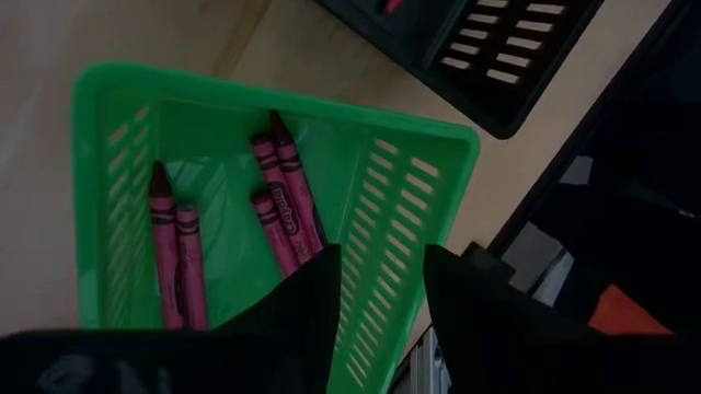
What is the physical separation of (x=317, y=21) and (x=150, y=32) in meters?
0.06

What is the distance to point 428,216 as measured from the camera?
0.14 meters

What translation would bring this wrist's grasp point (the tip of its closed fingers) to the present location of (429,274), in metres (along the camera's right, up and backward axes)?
(0.011, -0.002, 0.011)

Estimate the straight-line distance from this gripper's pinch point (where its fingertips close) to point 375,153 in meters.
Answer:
0.07

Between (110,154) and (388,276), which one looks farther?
(388,276)

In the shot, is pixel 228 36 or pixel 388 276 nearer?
pixel 228 36

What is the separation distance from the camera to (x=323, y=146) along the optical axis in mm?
159

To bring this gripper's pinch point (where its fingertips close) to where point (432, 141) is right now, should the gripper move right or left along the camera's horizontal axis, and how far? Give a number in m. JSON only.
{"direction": "right", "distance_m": 0.019}

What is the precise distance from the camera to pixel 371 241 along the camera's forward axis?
0.17m

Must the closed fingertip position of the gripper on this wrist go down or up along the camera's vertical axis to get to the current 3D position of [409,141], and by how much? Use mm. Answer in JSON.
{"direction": "up", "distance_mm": 43}

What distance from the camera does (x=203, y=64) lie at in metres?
0.13

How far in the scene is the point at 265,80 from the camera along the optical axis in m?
0.14

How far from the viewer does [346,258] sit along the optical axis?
0.18 metres

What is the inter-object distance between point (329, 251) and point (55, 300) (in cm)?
12.6

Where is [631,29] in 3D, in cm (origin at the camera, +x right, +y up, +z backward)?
(16.6, 10.2, -20.9)

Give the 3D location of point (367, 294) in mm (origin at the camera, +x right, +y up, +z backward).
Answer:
(7, -45, -168)

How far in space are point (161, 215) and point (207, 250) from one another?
0.100ft

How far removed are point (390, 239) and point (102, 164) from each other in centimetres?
10.8

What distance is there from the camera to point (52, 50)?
0.358 ft

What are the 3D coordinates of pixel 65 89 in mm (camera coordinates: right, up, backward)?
(-94, 36, -114)

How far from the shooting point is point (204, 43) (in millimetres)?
124

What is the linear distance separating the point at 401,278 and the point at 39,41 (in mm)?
148

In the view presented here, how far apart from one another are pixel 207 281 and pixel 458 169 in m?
0.12

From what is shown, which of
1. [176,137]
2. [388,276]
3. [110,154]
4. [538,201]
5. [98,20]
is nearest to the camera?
[110,154]

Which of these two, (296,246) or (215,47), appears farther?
(296,246)

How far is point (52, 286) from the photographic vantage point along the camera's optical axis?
0.14 meters

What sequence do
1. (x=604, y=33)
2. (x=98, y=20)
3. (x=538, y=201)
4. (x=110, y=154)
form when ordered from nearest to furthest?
1. (x=110, y=154)
2. (x=98, y=20)
3. (x=604, y=33)
4. (x=538, y=201)
